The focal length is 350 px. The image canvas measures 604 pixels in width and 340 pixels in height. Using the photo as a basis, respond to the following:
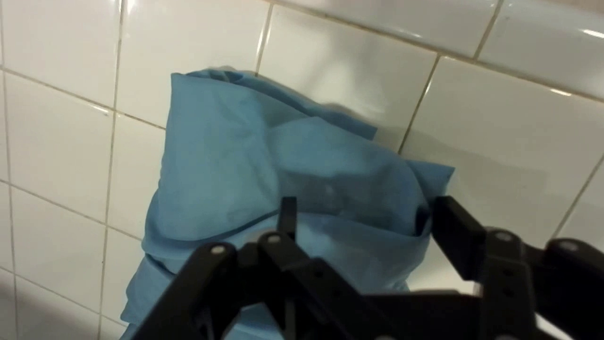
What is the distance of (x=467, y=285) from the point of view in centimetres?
25.7

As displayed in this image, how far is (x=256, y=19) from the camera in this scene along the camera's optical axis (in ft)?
0.768

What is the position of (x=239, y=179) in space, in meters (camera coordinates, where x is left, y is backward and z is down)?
(0.038, -0.206, 0.004)

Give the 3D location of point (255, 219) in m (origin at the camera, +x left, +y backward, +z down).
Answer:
(0.030, -0.211, 0.029)

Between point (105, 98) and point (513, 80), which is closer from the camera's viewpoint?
point (513, 80)

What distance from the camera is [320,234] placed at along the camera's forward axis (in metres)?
0.179

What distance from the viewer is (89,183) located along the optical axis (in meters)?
0.317

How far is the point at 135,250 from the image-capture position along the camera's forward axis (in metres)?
0.328

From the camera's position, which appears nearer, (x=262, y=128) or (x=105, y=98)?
(x=262, y=128)

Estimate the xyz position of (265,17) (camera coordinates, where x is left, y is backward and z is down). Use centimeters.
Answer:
(2.6, -23.2, -10.4)

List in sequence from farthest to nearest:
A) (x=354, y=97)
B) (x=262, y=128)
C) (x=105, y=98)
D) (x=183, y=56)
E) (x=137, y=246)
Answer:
1. (x=137, y=246)
2. (x=105, y=98)
3. (x=183, y=56)
4. (x=354, y=97)
5. (x=262, y=128)

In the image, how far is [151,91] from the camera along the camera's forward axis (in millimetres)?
272

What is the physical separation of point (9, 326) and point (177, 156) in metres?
0.395

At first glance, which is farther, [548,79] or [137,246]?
[137,246]

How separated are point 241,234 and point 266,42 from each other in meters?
0.130

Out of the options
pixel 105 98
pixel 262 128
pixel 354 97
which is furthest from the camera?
pixel 105 98

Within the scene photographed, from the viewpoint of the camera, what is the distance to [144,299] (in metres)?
0.264

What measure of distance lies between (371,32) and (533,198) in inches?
5.94

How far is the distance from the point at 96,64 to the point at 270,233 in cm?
24.3

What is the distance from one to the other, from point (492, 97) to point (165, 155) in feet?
0.688

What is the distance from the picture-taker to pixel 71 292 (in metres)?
0.369

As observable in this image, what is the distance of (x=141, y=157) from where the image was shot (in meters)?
0.294

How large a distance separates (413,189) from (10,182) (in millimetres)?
385
